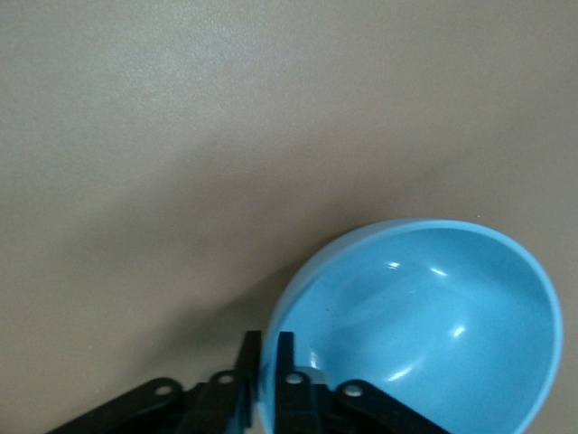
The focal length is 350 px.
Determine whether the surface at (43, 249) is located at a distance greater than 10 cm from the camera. Yes.
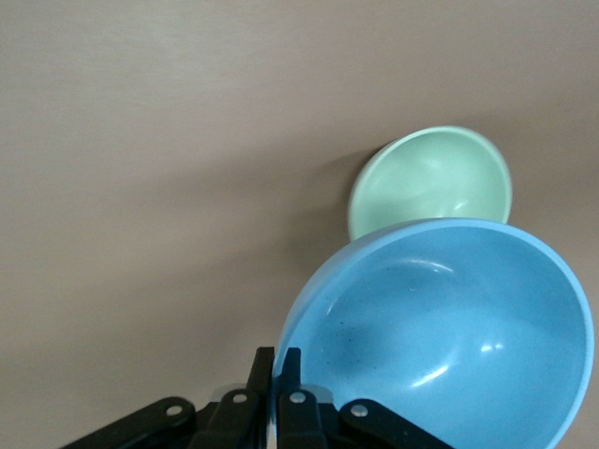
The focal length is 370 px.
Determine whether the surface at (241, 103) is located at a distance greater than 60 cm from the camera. No.
